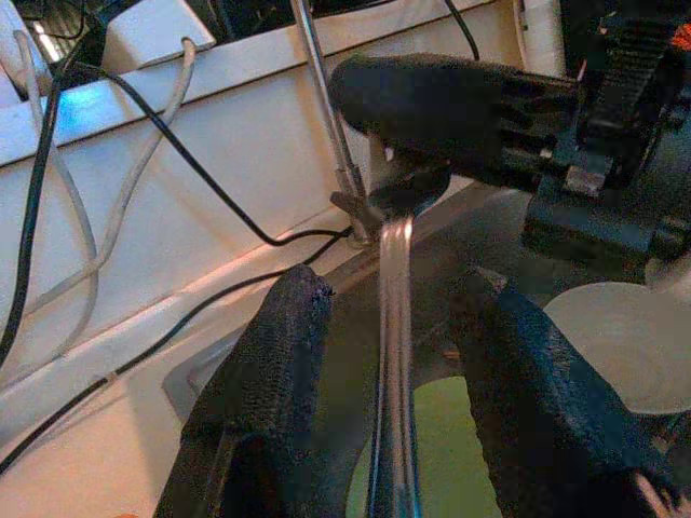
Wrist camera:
Prompt: Which is closer to the camera if you compare the spot at (615,213) and the spot at (145,422)?
Response: The nearer to the camera, of the spot at (615,213) and the spot at (145,422), is the spot at (615,213).

Prompt: Determine whether the spot at (168,134) or the spot at (618,304) is closer to the camera.
Response: Of the spot at (168,134) and the spot at (618,304), the camera is closer to the spot at (168,134).

Prompt: Find the depth of the spot at (140,341).
Response: The spot at (140,341) sits 424 millimetres from the camera.

Prompt: camera to the spot at (206,106) distance pls
Response: In camera coordinates, the spot at (206,106) has a depth of 411 millimetres.

Prompt: What's the depth of the spot at (567,244) in this frame?
Response: From the viewpoint of this photo, the spot at (567,244) is 124 millimetres away.

Prompt: Any idea how far the spot at (618,304) is from the spot at (168,134)?
Response: From the spot at (618,304) to the spot at (168,134) it is 494 millimetres.

